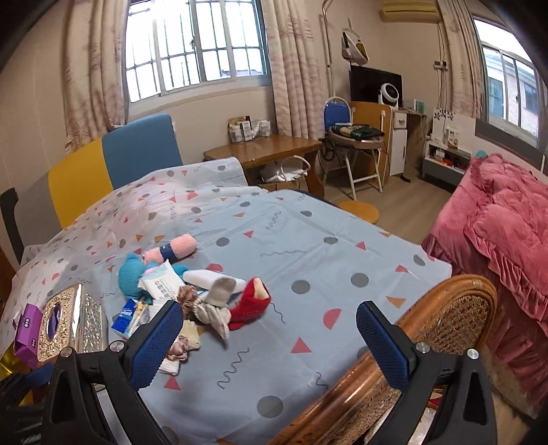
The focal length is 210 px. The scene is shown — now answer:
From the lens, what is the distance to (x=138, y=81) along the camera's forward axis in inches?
36.75

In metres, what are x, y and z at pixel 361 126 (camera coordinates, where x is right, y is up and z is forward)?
(0.722, 0.886, 1.373)

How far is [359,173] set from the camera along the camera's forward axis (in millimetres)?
1769

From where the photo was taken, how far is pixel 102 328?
27.0 cm

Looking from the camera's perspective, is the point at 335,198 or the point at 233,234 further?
the point at 335,198

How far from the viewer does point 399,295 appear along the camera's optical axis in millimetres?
289

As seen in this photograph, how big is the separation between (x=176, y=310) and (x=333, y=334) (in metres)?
0.23

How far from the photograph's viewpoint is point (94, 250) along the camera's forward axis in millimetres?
551

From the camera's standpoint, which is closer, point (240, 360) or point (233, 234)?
point (240, 360)

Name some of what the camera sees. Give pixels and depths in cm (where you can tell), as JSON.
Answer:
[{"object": "red sock", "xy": [250, 305], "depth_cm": 27.3}, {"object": "blue tissue pack", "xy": [128, 317], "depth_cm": 28.9}, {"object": "purple carton", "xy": [27, 327]}, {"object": "gold ornate tissue box", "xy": [65, 325]}, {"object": "white tissue pack", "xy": [161, 284], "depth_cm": 32.6}, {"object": "teal plush", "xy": [132, 277], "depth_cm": 33.4}]

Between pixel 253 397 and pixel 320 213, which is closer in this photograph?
pixel 253 397

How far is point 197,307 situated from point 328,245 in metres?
0.28

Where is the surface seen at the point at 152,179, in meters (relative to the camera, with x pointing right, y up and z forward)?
(-0.491, 0.253, 0.762)

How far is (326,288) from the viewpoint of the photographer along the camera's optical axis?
0.33m

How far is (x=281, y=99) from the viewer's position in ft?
3.88

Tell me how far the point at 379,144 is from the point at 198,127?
1303 millimetres

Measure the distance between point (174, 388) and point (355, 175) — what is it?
197.1cm

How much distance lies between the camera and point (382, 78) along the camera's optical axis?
143.4 centimetres
